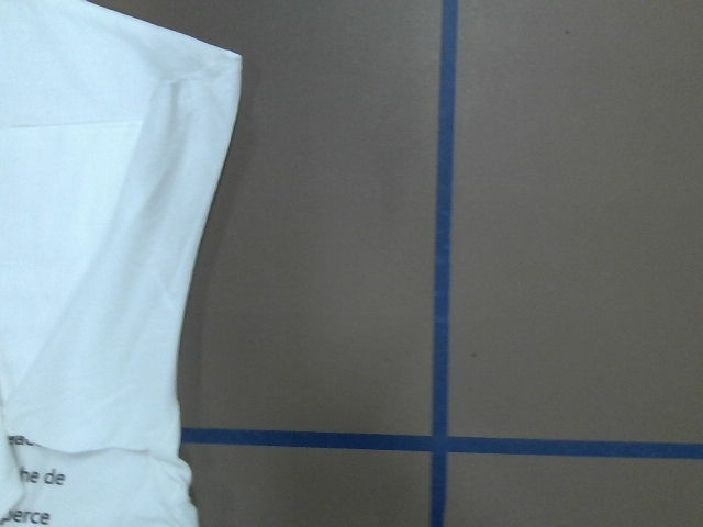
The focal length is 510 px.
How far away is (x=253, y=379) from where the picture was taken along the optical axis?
322 millimetres

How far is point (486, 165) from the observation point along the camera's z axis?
0.323 m

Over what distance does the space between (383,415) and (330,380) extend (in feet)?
0.133

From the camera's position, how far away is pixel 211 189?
1.055ft

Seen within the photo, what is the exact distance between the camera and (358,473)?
1.049 ft

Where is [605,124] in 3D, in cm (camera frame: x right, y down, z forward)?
(16.1, -8.7, 32.2)

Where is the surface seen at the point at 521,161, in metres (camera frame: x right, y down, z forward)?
(0.107, -0.064, 0.323)

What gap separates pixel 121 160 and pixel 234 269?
102 mm

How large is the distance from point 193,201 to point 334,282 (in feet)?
0.337

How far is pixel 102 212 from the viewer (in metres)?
0.326

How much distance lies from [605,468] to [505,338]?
102 millimetres

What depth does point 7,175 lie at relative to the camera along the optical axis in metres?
0.328

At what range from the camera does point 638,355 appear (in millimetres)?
318

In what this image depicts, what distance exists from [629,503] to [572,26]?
0.996 ft

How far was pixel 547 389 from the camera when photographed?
1.046ft

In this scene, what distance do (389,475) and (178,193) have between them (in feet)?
0.730

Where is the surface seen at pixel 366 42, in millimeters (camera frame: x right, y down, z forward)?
(9, -142, 327)

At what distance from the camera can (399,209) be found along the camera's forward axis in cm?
32.4
